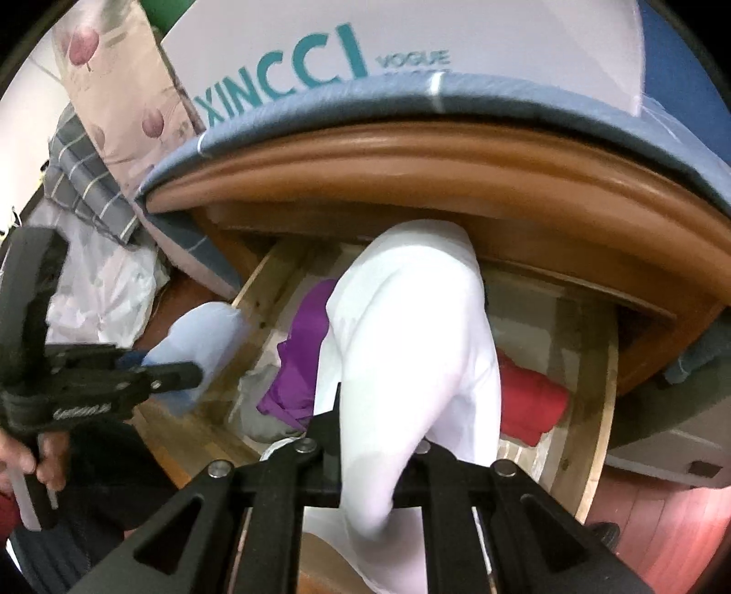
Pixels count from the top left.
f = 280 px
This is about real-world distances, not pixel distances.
- How far would I have to move to get from the point at (316, 447) to the point at (233, 426) in a straight line? No need to be exact.
- Looks like 27 centimeters.
- How far would I have to move to get from the point at (278, 254) to the point at (227, 98) in a straight line? No need to be exact.
- Looks like 20 centimeters.
- How far would I have to move to get from the point at (185, 329) to the point at (507, 384) in a straight line? No need to be exact.
- Looks like 27 centimeters.
- What's nearer the camera in this picture, the point at (233, 426) or the point at (185, 329)?
- The point at (185, 329) sits closer.
- Depth reading at the point at (507, 384)? No need to be exact.
- Depth: 22 centimeters.
